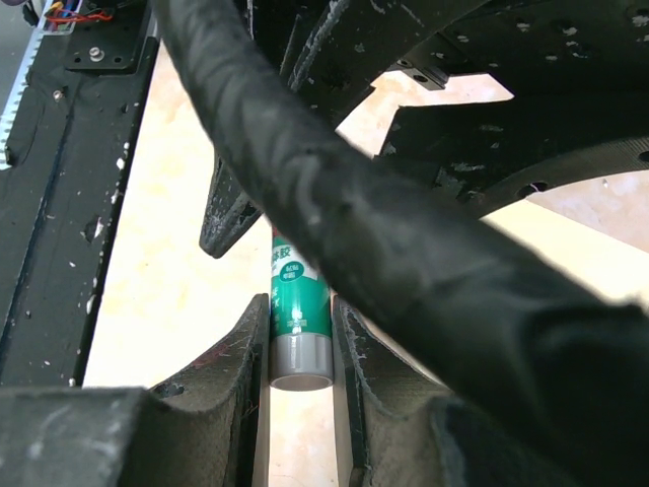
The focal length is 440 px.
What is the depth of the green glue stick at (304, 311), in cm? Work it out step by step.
Real size ~ 1.8 cm
Edge pixels: (271, 311), (330, 311)
Apparent size = 330 - 271 = 59 px
Distance = focal length * real size / apparent size = 440 * 1.8 / 59 = 13.4 cm
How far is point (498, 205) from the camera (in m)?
0.138
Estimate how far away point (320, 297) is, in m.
0.135
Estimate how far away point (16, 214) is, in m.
0.365
